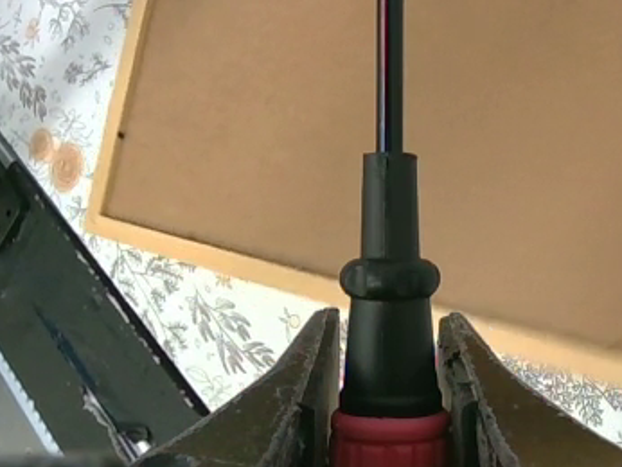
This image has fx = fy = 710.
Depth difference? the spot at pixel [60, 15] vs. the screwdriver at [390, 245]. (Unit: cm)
It's 50 cm farther away.
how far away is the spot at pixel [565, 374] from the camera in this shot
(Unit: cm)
The spot at pixel [565, 374] sits about 34 cm away.
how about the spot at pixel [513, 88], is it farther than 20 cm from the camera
Yes
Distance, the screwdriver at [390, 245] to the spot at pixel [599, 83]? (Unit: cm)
Straight line: 28 cm.
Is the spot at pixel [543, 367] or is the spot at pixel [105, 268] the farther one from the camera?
The spot at pixel [105, 268] is the farther one.
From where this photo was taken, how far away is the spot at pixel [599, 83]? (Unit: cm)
Around 34 cm.
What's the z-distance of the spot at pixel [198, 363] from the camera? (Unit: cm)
Close to 48 cm.
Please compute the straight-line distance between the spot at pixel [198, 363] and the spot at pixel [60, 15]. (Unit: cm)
Just about 33 cm.
